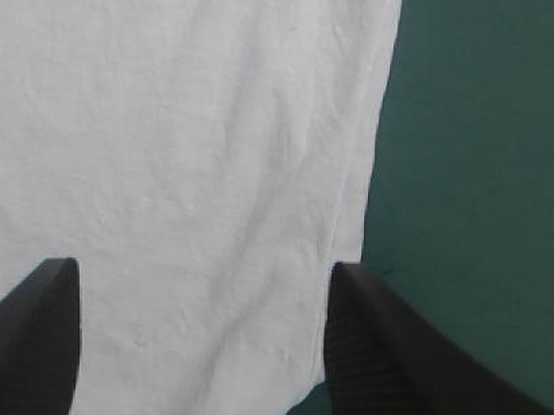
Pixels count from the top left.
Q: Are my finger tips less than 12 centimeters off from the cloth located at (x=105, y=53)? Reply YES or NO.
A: NO.
